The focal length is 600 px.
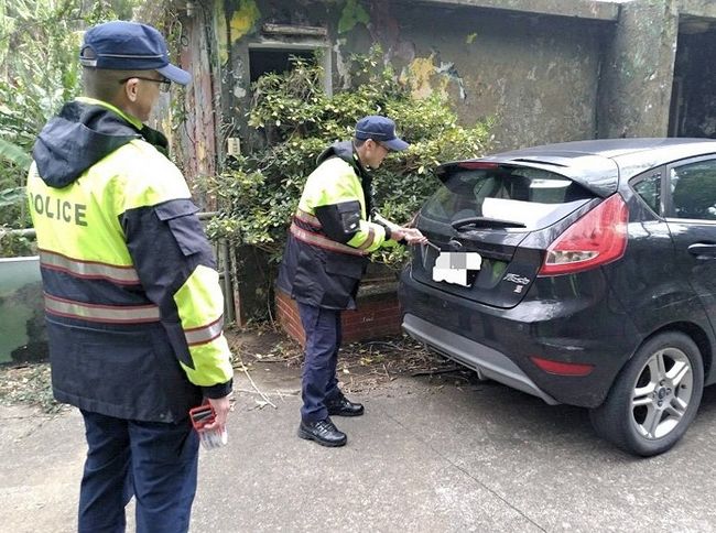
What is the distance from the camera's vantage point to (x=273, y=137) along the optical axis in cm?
523

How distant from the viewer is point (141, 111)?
6.33 ft

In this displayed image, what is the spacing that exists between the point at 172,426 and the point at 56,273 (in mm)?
632

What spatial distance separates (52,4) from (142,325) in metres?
7.64

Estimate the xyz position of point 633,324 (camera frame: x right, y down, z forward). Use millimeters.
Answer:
(1341, 281, 2912)

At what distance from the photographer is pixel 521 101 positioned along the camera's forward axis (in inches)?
271

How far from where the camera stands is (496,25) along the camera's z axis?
6492 millimetres

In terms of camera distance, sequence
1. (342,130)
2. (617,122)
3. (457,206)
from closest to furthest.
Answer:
(457,206), (342,130), (617,122)

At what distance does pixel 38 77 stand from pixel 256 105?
3149 mm

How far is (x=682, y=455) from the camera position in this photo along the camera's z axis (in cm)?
318

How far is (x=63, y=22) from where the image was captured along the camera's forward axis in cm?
739

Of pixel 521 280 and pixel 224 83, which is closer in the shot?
pixel 521 280

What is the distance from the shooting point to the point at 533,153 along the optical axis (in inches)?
136

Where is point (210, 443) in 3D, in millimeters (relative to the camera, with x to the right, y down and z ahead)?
(-478, 575, 1947)

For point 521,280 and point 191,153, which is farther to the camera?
point 191,153

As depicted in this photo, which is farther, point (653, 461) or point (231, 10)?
point (231, 10)

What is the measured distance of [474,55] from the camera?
643 cm

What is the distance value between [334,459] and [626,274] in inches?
69.3

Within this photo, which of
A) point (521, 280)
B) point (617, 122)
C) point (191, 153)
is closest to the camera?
point (521, 280)

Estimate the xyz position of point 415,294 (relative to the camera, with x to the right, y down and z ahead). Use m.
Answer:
(0.35, 0.17, 3.61)

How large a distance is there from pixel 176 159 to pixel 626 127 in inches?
205

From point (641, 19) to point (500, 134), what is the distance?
2112 mm

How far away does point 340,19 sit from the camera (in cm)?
550
